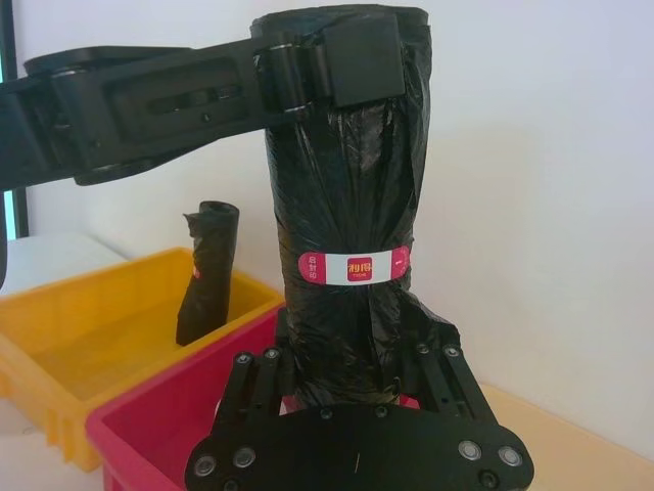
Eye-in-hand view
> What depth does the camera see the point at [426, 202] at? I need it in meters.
Approximately 0.36 m.
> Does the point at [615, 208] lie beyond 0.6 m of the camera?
Nope.
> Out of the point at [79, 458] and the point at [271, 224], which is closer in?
The point at [79, 458].
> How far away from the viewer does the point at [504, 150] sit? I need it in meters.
Approximately 0.32 m.
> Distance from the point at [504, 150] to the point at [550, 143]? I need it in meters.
Approximately 0.03 m.
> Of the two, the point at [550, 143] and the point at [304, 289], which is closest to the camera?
The point at [304, 289].
